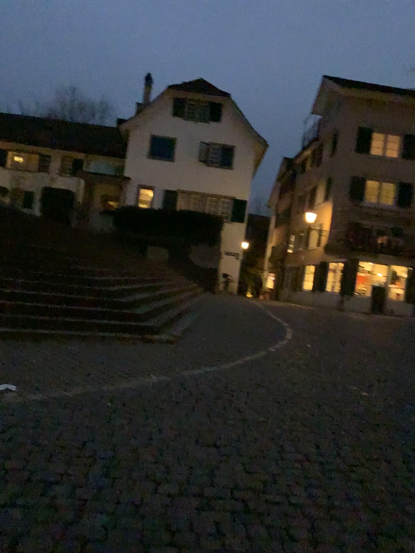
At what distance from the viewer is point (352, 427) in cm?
417

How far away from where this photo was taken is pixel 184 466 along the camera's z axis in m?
2.97

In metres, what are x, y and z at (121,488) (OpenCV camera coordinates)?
(-0.48, 1.23, 2.60)

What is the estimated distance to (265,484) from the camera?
287 cm

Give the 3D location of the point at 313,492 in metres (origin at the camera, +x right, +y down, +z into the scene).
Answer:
(0.65, 1.36, 2.81)

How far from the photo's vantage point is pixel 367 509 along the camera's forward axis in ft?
8.75

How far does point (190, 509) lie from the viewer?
96.2 inches

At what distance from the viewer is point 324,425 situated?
416 centimetres

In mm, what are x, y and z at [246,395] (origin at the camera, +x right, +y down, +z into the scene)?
(424, 1334, 4902)

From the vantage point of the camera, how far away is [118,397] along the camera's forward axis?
173 inches

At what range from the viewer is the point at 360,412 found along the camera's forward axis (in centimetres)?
465

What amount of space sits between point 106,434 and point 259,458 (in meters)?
1.13

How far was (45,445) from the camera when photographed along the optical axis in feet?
10.1

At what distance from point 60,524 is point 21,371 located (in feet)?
9.60
